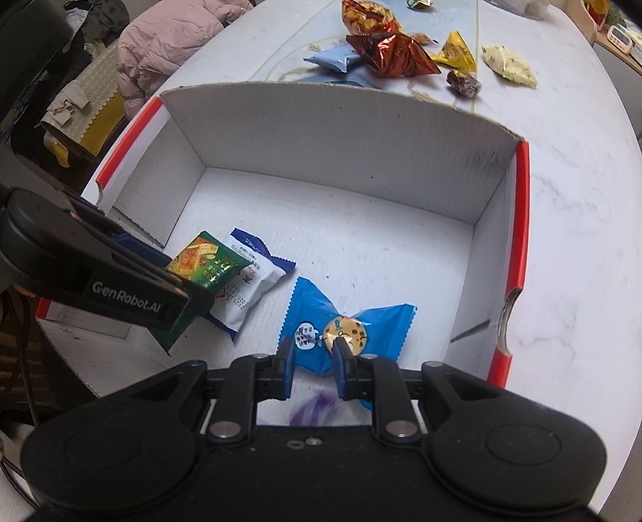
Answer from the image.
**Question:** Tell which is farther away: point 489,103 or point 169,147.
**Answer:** Point 489,103

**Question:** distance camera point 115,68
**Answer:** 114.9 cm

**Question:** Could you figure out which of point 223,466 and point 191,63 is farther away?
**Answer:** Point 191,63

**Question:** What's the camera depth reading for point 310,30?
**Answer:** 37.5 cm

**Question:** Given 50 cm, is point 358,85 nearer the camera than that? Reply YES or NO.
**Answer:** YES

